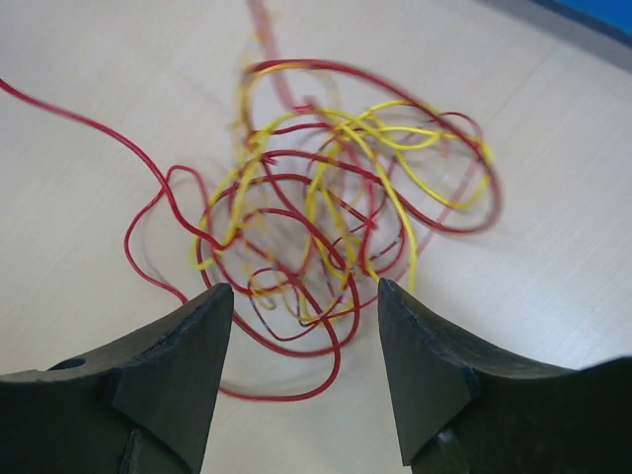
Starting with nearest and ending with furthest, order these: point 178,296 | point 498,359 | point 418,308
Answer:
point 498,359, point 418,308, point 178,296

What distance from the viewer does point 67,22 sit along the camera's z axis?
1.018ft

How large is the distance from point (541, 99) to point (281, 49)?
159mm

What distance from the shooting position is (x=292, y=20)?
25.4 centimetres

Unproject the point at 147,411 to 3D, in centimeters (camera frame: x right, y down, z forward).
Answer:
(-3.3, 3.4, 7.6)

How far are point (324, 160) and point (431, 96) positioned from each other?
0.236 ft

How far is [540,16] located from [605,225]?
11.9 centimetres

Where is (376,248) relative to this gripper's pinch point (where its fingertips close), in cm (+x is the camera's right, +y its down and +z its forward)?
(3.9, -1.4, 7.8)

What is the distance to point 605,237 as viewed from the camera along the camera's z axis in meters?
0.20

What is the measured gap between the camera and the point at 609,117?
199 mm

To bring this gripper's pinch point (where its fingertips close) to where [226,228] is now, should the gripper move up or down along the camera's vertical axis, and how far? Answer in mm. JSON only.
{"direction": "up", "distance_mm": 26}

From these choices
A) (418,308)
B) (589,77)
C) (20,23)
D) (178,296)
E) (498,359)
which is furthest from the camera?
(20,23)

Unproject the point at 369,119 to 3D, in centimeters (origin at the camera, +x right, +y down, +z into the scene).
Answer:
(3.1, -7.2, 23.4)

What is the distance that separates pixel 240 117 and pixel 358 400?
0.19m

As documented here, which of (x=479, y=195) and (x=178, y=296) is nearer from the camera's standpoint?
(x=479, y=195)

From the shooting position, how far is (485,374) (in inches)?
2.37

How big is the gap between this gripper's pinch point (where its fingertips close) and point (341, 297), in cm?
8.5

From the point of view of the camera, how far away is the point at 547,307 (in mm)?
200

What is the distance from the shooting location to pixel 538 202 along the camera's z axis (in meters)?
0.20

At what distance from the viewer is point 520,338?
20.2 cm

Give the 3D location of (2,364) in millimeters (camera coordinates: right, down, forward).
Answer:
(-246, 97, 300)

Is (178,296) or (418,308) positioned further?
(178,296)

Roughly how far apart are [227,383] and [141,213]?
0.433ft

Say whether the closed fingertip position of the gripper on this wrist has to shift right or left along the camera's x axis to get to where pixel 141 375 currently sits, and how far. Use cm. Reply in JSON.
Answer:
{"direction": "left", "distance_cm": 2.8}

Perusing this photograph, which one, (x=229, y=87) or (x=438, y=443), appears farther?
(x=229, y=87)

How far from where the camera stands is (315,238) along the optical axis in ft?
0.78

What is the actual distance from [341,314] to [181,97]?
187 millimetres
